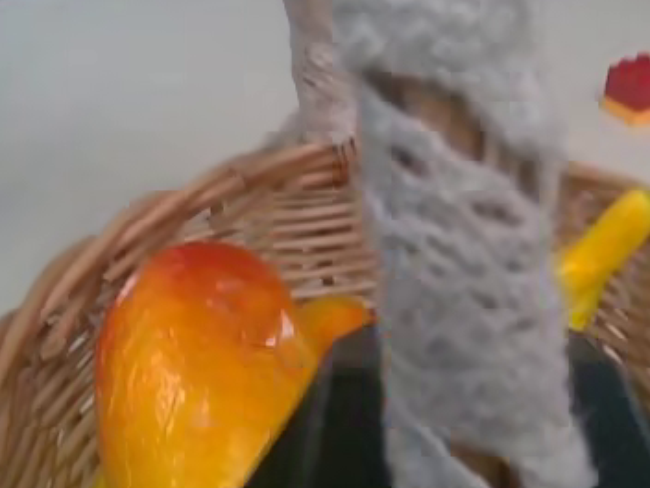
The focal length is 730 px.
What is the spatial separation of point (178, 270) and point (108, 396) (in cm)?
3.7

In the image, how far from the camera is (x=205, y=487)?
15.8cm

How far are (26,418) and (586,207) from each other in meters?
0.177

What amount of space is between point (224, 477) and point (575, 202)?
14.8cm

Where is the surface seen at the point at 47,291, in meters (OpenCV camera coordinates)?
(-0.070, 0.012, 0.195)

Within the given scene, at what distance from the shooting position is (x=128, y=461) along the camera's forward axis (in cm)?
16.5

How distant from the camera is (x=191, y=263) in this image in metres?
0.197

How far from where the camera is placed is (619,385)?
73 millimetres

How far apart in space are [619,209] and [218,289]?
0.111 meters

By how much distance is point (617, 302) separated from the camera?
9.15 inches

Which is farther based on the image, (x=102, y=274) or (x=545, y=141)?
(x=102, y=274)

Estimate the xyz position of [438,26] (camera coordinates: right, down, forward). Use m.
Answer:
(0.008, -0.016, 0.053)

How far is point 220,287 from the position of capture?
19.3 cm

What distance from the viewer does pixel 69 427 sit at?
19.8cm

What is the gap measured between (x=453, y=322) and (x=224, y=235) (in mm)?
184

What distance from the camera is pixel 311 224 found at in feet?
0.823

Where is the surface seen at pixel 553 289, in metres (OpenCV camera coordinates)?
(0.019, 0.004, 0.058)

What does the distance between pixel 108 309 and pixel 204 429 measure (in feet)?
0.192

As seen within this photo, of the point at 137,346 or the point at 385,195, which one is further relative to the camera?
the point at 137,346

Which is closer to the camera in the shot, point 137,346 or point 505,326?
point 505,326

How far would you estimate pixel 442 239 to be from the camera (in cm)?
5.6
